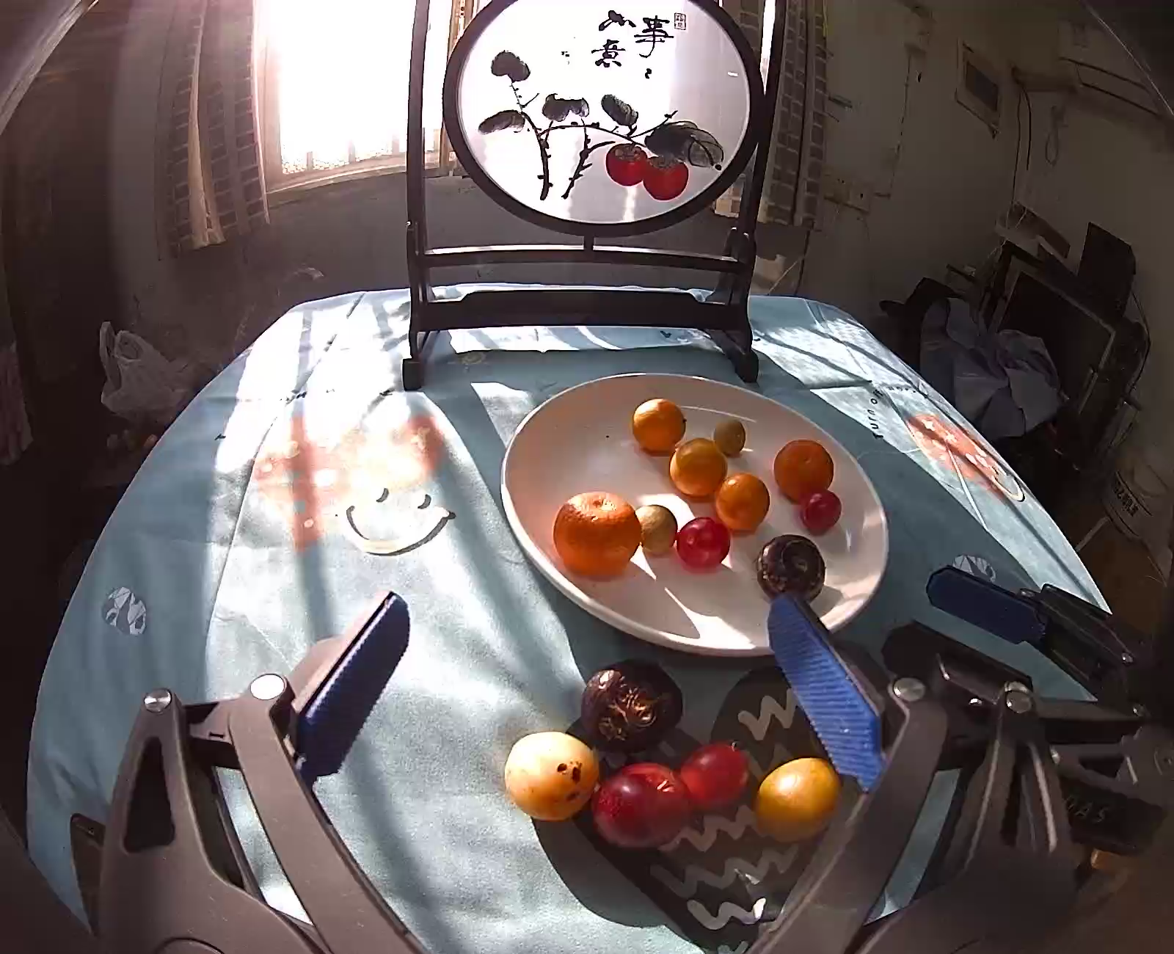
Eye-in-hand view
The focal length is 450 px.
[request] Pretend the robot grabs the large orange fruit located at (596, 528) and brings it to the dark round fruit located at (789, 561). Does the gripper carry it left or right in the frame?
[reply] right
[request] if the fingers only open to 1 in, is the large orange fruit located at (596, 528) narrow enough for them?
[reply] no
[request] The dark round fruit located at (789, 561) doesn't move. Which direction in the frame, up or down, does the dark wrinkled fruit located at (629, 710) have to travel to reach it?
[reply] up
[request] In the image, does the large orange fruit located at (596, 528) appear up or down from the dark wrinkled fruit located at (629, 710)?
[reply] up
